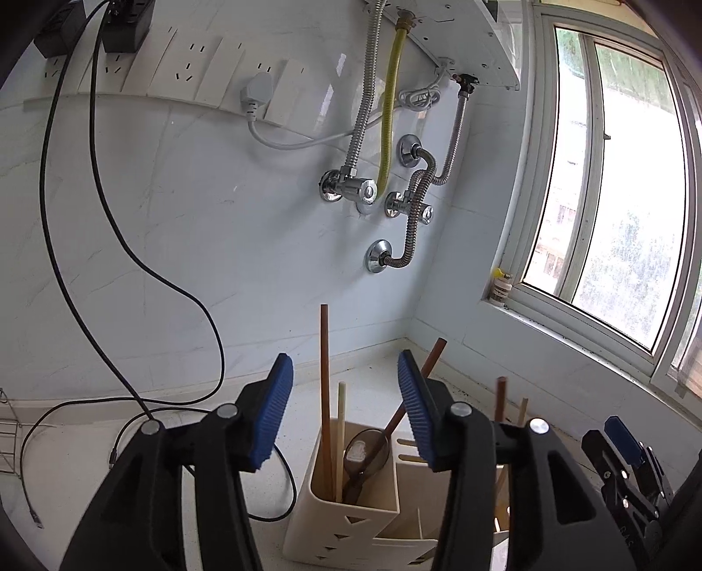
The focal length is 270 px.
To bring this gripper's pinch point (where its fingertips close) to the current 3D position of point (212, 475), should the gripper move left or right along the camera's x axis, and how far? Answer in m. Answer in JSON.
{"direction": "left", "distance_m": 0.034}

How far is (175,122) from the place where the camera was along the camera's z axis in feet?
0.64

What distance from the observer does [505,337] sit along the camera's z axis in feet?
1.72

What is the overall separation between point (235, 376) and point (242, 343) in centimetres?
6.2

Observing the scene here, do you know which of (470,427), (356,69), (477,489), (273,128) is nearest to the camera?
(477,489)

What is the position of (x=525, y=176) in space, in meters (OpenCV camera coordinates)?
(0.437, -0.289, 0.510)

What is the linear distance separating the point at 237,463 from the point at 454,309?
2.046ft

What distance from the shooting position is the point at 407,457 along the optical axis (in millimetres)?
171

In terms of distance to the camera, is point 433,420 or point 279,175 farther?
point 279,175

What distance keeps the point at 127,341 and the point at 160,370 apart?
0.07 m

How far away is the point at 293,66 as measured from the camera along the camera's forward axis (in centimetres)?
23.4

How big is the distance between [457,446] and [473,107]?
2.463 ft

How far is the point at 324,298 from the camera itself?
0.45m

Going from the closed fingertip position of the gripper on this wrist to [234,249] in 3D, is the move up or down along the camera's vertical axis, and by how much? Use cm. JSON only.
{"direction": "up", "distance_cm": 9.1}

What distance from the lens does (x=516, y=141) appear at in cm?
46.1

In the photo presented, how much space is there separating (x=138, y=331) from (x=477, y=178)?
71.3cm

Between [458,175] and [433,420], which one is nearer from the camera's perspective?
[433,420]

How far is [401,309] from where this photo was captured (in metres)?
0.64

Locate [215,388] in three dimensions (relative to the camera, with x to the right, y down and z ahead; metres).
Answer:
(-0.198, 0.142, 0.354)

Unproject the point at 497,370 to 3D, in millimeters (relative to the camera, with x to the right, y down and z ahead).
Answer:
(347, 176, 536)

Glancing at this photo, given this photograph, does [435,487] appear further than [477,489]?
Yes

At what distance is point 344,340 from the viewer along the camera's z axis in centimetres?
53.6

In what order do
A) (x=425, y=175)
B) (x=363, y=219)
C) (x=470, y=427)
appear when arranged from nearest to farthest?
(x=470, y=427) < (x=425, y=175) < (x=363, y=219)

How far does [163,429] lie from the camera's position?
6.4cm

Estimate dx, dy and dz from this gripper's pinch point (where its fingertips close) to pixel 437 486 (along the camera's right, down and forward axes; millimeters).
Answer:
(72, 117, 36)

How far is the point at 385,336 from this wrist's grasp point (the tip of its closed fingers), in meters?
0.52

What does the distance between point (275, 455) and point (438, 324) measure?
1.604 ft
